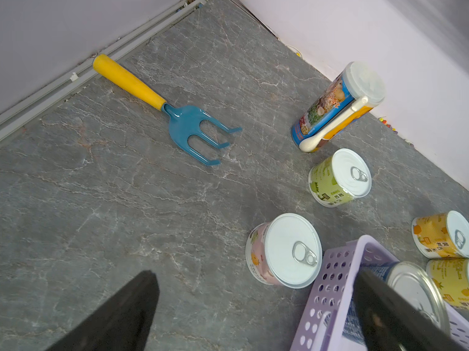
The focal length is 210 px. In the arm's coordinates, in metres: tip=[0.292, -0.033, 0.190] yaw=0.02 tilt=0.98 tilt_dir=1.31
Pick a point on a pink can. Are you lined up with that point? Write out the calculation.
Pink can: at (287, 250)
Where the gripper would land if lowered straight down: (192, 276)
Gap right in the picture: about 0.094 m
Gap up in the picture: about 0.025 m
Picture right, in the arm's axes = (cos(yaw), sin(yaw)) = (cos(0.02), sin(0.02)) = (1.000, 0.020)
Picture up, in the arm's axes = (-sin(yaw), cos(yaw)) = (-0.020, 1.000)
Move = gap right * picture right + gap up * picture up = 0.094 * (1.000, 0.020) + 0.025 * (-0.020, 1.000) = (0.093, 0.027) m
Target = tip + move = (0.292, -0.033) + (0.093, 0.027) = (0.385, -0.006) m
Distance to move = sqrt(0.093^2 + 0.027^2) = 0.097 m
Lined up (within 0.02 m)? 0.097 >= 0.02, so no
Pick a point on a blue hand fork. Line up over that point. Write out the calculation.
Blue hand fork: at (190, 128)
Where the gripper would land if lowered straight down: (192, 276)
Gap right in the picture: about -0.026 m
Gap up in the picture: about 0.183 m
Picture right, in the arm's axes = (cos(yaw), sin(yaw)) = (cos(0.02), sin(0.02)) = (1.000, 0.020)
Picture up, in the arm's axes = (-sin(yaw), cos(yaw)) = (-0.020, 1.000)
Move = gap right * picture right + gap up * picture up = -0.026 * (1.000, 0.020) + 0.183 * (-0.020, 1.000) = (-0.030, 0.182) m
Target = tip + move = (0.292, -0.033) + (-0.030, 0.182) = (0.262, 0.149) m
Distance to move = sqrt((-0.030)^2 + 0.182^2) = 0.184 m
Already lined up (within 0.02 m)? 0.184 >= 0.02, so no
